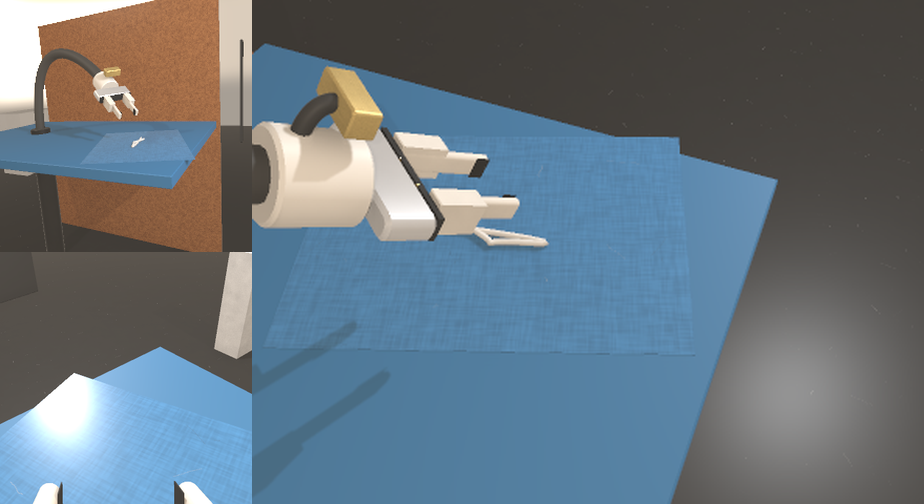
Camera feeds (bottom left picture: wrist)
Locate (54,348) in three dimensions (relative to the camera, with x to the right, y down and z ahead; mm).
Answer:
(-421, -172, 1891)

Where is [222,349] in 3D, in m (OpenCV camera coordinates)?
(0.504, -0.149, 1.794)

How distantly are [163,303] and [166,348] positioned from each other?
2.009 feet

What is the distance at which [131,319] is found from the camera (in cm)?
217.2

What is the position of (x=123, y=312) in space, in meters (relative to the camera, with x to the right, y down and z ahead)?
(-0.019, -0.454, 2.266)

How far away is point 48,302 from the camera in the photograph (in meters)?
2.453

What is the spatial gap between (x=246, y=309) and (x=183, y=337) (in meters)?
0.433

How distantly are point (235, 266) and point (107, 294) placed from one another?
117.7 centimetres

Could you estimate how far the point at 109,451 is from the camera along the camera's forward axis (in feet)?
0.997

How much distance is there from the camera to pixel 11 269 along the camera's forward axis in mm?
2425

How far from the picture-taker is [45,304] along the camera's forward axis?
2.423m

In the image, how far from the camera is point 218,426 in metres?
0.329

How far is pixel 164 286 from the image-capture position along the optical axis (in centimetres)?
262.5

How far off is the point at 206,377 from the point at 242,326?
135.6 centimetres

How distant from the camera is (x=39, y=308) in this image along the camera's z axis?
2.372 meters

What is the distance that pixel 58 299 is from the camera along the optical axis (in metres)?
2.491
